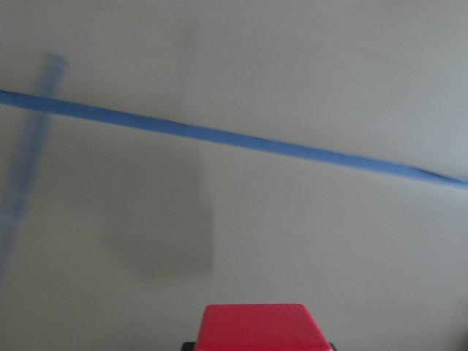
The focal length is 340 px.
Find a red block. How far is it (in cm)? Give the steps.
Location: (231, 327)
Opposite edges: (200, 327), (319, 327)
Apparent size = 319 - 200 = 119 px
Actual size ≈ 5.2 cm
Distance from the camera = focal length × actual size / apparent size = 340 × 5.2 / 119 = 14.9 cm
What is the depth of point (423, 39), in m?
0.28
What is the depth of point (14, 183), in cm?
22.6
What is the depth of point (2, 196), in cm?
22.4
